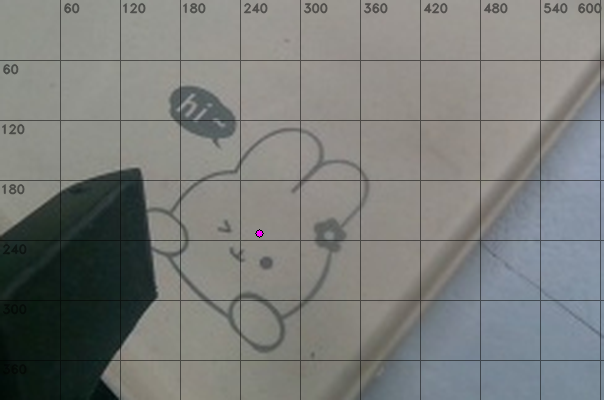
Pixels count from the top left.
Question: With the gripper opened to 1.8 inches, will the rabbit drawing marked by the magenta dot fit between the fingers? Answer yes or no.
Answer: no

